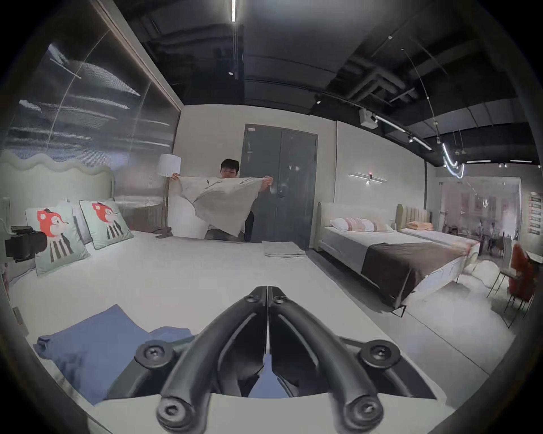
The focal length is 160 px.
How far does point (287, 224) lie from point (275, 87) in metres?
2.46

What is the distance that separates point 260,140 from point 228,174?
63.25 inches

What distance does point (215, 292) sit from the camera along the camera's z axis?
0.56 metres

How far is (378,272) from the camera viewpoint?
1325 mm

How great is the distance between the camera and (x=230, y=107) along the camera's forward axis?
8.482 ft

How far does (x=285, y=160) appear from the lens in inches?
112.66

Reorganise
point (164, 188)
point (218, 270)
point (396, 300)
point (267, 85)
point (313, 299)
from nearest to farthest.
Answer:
point (313, 299)
point (218, 270)
point (396, 300)
point (267, 85)
point (164, 188)

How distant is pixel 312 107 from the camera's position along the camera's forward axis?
8.386ft

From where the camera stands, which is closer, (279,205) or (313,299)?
(313,299)

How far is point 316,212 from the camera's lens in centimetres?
304.3

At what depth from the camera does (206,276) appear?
0.68 m

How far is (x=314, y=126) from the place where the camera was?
286.4 centimetres

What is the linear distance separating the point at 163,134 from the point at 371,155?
425.6cm

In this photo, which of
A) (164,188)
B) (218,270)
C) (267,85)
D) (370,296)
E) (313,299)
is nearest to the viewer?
(313,299)

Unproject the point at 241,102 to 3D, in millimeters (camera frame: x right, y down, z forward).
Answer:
(-598, -2266, 2602)

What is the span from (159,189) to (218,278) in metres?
2.44

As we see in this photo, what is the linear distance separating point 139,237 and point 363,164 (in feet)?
12.99

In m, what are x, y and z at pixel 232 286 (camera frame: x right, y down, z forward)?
(-0.167, 0.289, 0.629)

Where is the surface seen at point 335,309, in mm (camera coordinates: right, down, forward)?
(238, 340, 506)

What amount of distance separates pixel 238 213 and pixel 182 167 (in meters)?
2.12

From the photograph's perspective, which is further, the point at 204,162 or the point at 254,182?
the point at 204,162

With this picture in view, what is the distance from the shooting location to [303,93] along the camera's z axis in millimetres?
2129

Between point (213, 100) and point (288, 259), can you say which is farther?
point (213, 100)
